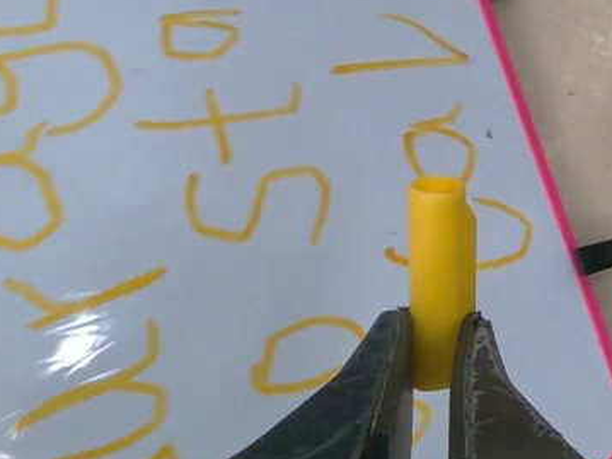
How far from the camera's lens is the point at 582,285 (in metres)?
0.322

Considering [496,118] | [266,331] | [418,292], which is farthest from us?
[496,118]

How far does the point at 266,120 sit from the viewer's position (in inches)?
11.74

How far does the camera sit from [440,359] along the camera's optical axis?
133mm

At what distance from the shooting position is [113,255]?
27.4cm

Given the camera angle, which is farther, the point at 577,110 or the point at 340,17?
the point at 577,110

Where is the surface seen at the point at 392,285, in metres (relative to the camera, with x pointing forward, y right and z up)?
(0.298, 0.036, -0.023)

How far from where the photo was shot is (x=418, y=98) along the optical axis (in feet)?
1.045

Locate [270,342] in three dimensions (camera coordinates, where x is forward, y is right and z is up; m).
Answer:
(0.281, -0.012, -0.041)

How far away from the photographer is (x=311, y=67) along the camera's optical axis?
30.8 centimetres

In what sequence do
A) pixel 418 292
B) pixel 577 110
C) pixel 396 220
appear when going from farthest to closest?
1. pixel 577 110
2. pixel 396 220
3. pixel 418 292

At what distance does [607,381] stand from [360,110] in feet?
0.540

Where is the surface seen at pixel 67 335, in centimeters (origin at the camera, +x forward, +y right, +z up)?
(26.5, -7.6, -3.5)

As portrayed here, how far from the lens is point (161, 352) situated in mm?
271

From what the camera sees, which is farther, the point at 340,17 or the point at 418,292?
the point at 340,17

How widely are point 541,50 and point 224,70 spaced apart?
6.43 inches

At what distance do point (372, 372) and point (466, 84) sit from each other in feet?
0.793

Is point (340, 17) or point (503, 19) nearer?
point (340, 17)

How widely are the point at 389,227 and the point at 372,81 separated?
0.210 ft

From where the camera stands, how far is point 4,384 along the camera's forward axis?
0.844 feet

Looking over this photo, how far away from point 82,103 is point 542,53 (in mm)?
215

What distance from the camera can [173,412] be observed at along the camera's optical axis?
0.268m

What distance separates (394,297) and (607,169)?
13.5 centimetres
